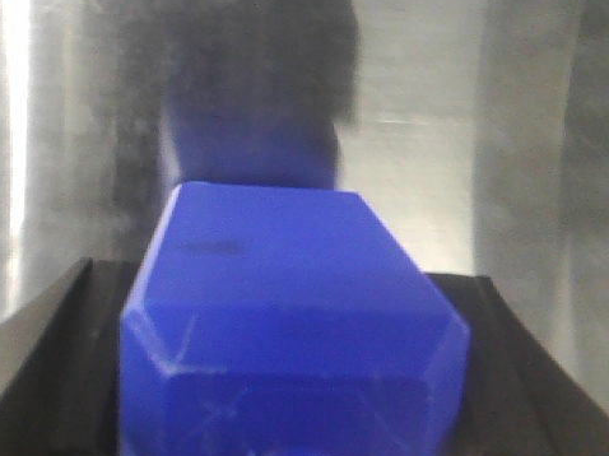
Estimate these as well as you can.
- Estimate the camera's range to the spot at pixel x=565, y=350.
A) 0.06 m
B) 0.03 m
C) 0.17 m
D) 0.10 m
- C
- Estimate the camera's range to the spot at pixel x=306, y=423.
A) 0.01 m
B) 0.07 m
C) 0.03 m
D) 0.04 m
- B
- Estimate the camera's range to the spot at pixel x=362, y=324.
A) 0.08 m
B) 0.03 m
C) 0.05 m
- A
- Estimate the camera's range to the spot at pixel x=111, y=345.
A) 0.19 m
B) 0.04 m
C) 0.09 m
- C
- Estimate the camera's range to the spot at pixel x=424, y=409.
A) 0.07 m
B) 0.12 m
- A
- Estimate the camera's range to the spot at pixel x=145, y=363.
A) 0.02 m
B) 0.07 m
C) 0.03 m
D) 0.04 m
- B
- What is the Euclidean distance between the spot at pixel x=565, y=350 and the spot at pixel x=145, y=363?
A) 0.09 m
B) 0.13 m
C) 0.07 m
D) 0.05 m
- B
- Estimate the camera's range to the spot at pixel x=98, y=408.
A) 0.08 m
B) 0.15 m
- A
